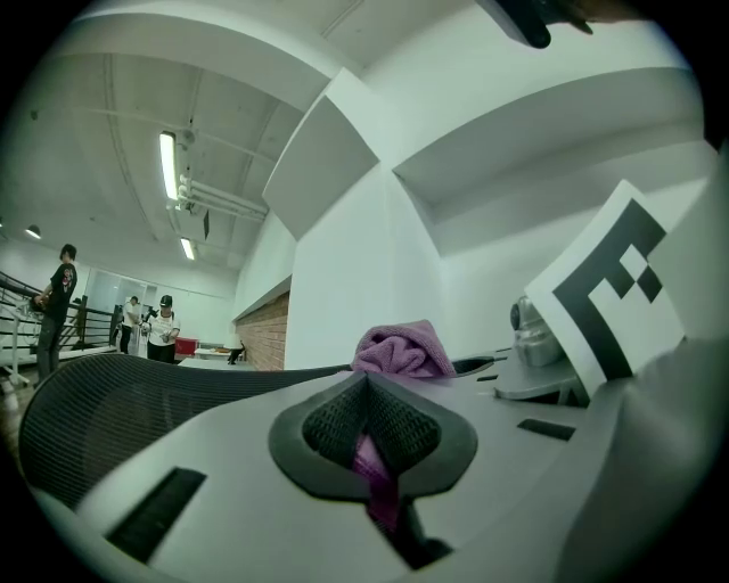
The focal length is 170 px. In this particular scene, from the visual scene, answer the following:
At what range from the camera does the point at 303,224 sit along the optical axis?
1.734ft

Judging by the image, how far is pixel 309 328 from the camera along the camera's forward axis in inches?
15.75

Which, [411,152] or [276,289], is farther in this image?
[276,289]

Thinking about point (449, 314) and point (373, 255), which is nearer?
point (373, 255)

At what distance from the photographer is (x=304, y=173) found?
15.71 inches

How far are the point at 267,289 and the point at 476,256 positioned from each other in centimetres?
118.8

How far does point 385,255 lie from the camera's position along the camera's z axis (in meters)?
0.253

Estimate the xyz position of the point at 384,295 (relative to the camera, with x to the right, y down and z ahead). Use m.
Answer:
(0.029, 0.009, 0.241)

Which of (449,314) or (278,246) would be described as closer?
(449,314)

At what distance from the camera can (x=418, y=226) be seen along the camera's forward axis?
334 mm

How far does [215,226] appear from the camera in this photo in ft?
8.418

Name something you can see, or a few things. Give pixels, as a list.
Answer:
- cloth (371, 466)

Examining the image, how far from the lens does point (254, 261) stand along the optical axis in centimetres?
193.0

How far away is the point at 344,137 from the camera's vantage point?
0.298m

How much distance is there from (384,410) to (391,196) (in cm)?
31.5

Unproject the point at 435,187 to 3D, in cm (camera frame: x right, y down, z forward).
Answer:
(17.4, -24.7, 36.1)

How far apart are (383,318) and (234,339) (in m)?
2.378

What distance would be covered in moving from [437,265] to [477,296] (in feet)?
0.354
